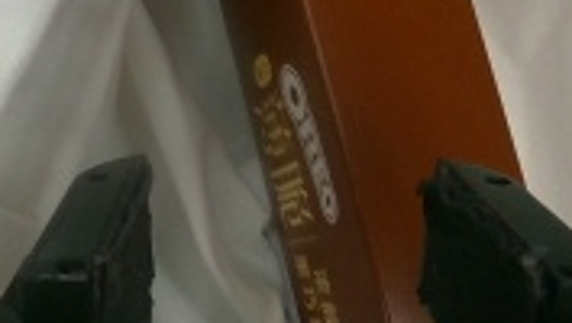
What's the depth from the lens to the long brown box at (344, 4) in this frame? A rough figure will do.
Around 17 cm.
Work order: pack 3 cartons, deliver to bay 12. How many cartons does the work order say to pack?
The work order says to pack 3 cartons.
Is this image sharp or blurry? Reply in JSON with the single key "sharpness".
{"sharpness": "blurry"}
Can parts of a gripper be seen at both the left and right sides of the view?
Yes, on both sides.
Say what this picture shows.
A brown Oreo box with gold lettering on one side rests at a slant on wrinkled white cloth.
